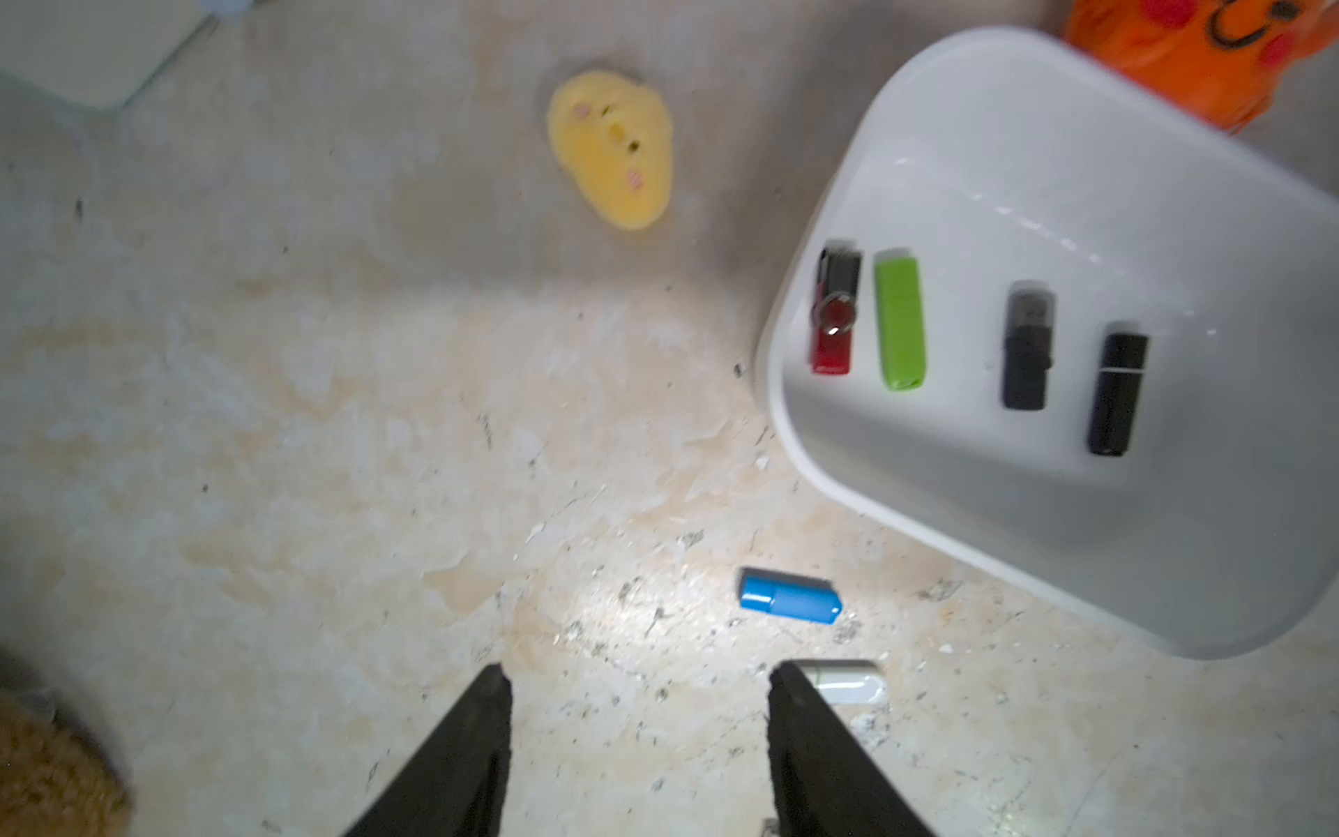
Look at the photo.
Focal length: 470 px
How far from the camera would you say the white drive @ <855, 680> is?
25.1 cm
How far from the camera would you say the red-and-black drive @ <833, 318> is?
22.4 cm
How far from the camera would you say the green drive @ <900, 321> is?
22.4 cm
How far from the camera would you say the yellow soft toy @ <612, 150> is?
19.6 cm
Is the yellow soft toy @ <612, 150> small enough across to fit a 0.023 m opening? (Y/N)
N
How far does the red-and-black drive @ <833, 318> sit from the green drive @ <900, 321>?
3.3 cm
